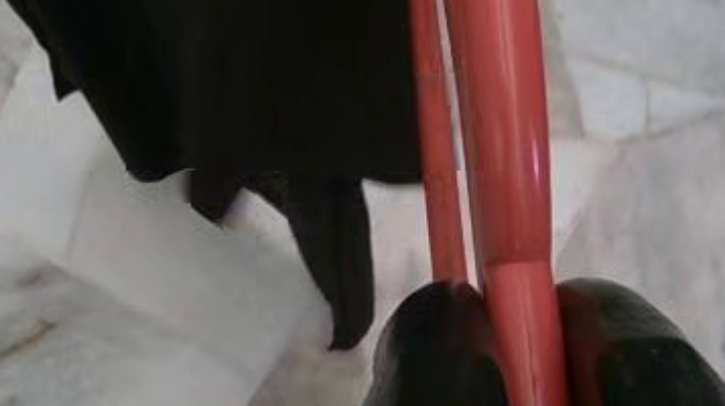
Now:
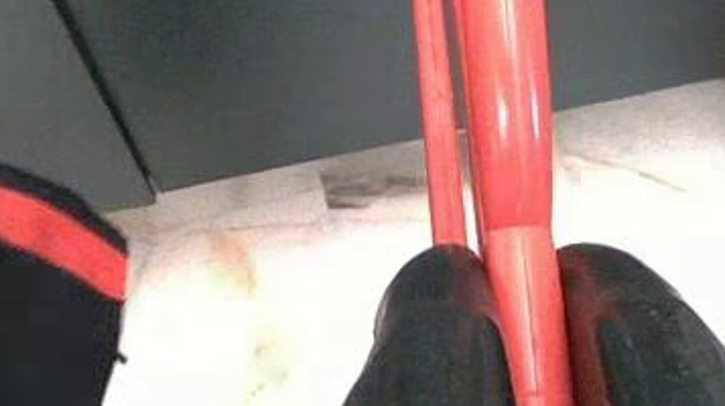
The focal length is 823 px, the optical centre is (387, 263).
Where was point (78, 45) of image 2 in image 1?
out of view
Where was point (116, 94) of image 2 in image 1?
out of view
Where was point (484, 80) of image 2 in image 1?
moved
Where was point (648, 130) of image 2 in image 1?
out of view
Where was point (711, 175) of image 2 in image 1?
out of view
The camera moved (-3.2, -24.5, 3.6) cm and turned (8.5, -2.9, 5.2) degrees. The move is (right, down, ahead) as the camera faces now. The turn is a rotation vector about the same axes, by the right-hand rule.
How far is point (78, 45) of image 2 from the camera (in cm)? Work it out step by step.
In image 1: out of view, so can't triangulate
Estimated depth ≈ 63.5 cm
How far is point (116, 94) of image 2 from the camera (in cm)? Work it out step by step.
In image 1: out of view, so can't triangulate
Estimated depth ≈ 68.6 cm
